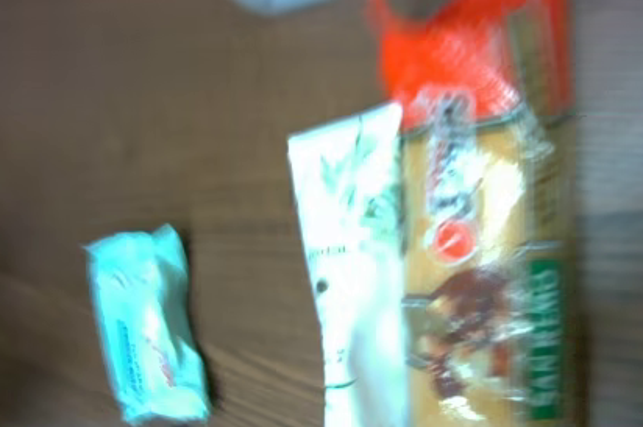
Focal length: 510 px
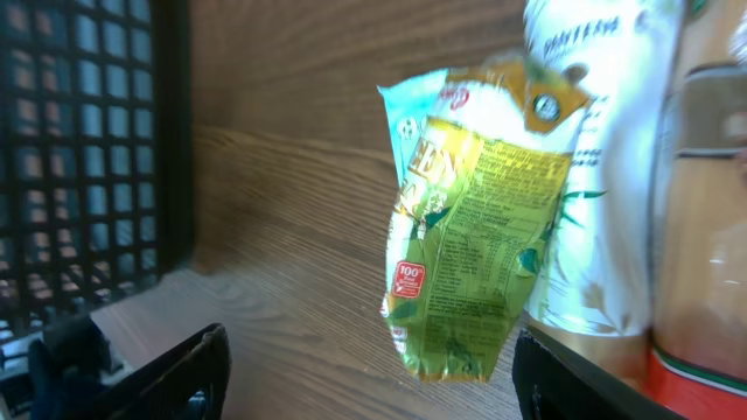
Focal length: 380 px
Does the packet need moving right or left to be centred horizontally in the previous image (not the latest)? Right
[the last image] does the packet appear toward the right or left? Right
